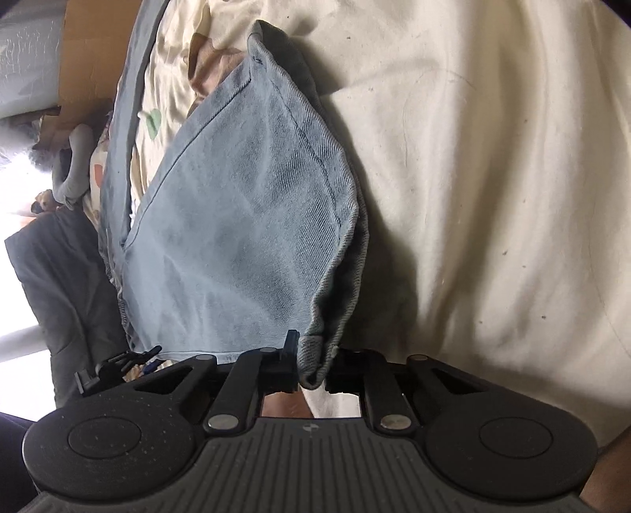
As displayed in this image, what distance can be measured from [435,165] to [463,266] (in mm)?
40

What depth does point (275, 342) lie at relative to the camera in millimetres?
206

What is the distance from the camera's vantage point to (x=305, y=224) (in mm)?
159

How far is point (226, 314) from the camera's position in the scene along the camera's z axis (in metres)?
0.251

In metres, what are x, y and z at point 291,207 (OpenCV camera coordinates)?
(-0.013, -0.036, 0.165)

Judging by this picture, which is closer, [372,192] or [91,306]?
[372,192]

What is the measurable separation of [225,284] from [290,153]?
0.127 meters

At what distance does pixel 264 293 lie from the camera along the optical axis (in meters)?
0.202

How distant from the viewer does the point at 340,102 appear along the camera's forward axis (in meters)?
0.119

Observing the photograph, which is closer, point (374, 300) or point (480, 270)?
point (480, 270)

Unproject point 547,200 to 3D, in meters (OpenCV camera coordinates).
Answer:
(0.072, -0.022, 0.067)

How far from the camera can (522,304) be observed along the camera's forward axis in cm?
8.4

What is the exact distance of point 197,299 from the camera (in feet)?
0.979

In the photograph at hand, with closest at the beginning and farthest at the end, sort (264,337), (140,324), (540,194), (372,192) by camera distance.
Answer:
(540,194)
(372,192)
(264,337)
(140,324)

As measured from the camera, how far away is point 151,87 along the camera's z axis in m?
0.311

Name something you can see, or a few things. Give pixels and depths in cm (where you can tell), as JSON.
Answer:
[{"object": "dark grey cloth", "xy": [59, 276]}, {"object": "cream bed cover", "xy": [493, 178], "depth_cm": 8.3}]

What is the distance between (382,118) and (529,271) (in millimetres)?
81

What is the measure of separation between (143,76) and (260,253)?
0.420m
